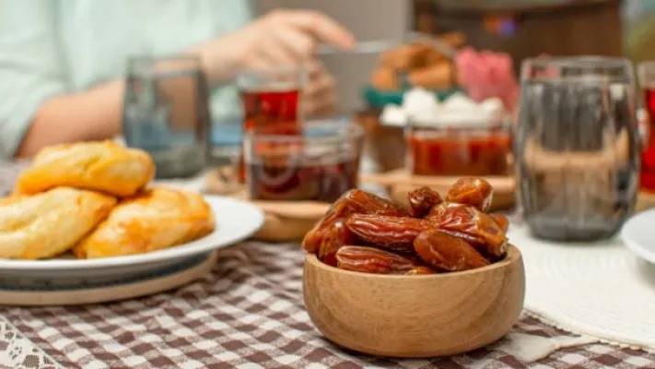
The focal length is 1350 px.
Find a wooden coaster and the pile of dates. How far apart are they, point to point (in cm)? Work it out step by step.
Wooden coaster: pixel (441, 185), depth ≈ 97.7 cm
Pile of dates: pixel (413, 231), depth ≈ 67.5 cm
Difference in the image plane ≈ 4.5 cm
Depth difference = 97.7 − 67.5 = 30.2 cm
Straight-line distance = √(difference in the image plane² + depth difference²) = √(4.5² + 30.2²) = 30.5 cm
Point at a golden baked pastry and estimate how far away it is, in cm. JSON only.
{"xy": [148, 224], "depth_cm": 79.7}
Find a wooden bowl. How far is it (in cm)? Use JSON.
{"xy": [415, 308], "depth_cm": 65.6}
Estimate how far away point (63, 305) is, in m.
0.787
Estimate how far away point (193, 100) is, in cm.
116.1
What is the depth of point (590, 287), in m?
0.770
